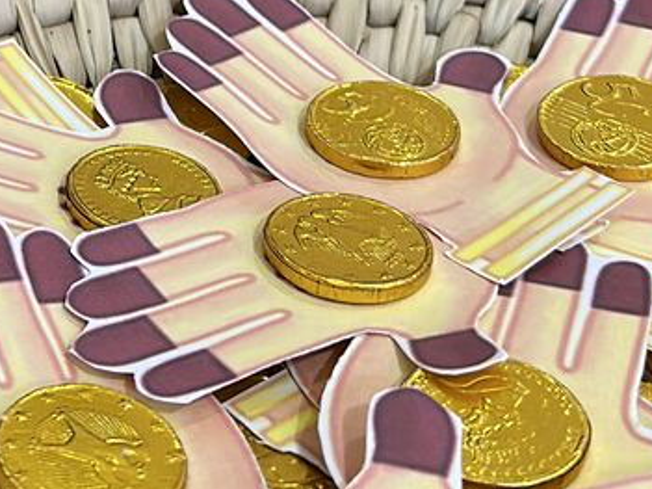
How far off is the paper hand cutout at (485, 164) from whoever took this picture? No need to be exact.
493 mm
